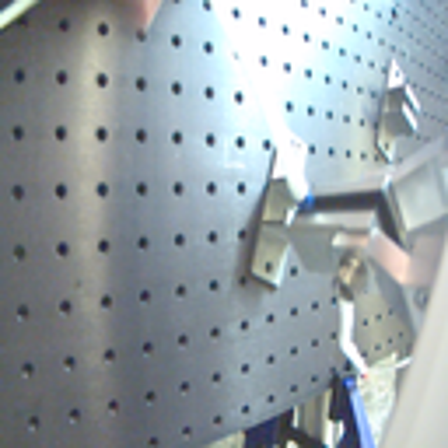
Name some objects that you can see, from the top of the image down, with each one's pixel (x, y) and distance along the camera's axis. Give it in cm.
1. metal bracket: [400, 110]; 34.1 cm
2. perforated metal panel: [134, 169]; 21.5 cm
3. metal bracket: [278, 183]; 26.3 cm

